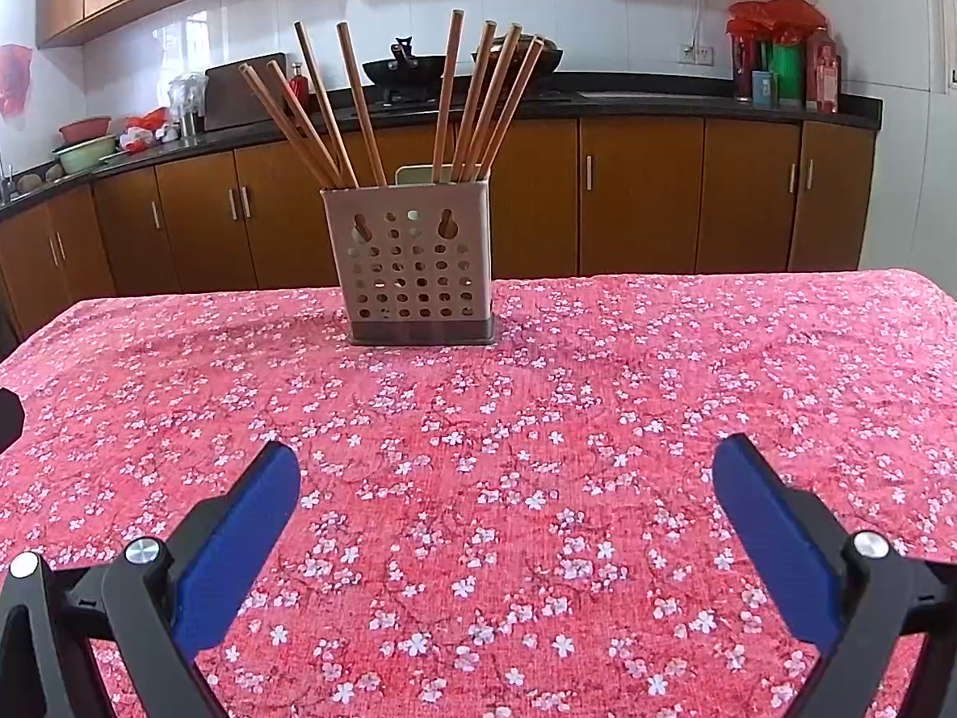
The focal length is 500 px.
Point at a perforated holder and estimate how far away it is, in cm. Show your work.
Position in the image: (411, 250)
Endpoints: (336, 268), (489, 262)
Apparent size = sqrt((489 - 336)**2 + (268 - 262)**2) = 153 px
Physical size ~ 12.9 cm
Distance from the camera = focal length * physical size / apparent size = 500 * 12.9 / 153 = 42.2 cm
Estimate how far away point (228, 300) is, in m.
0.526
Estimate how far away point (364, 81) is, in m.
1.878
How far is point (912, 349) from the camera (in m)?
0.374
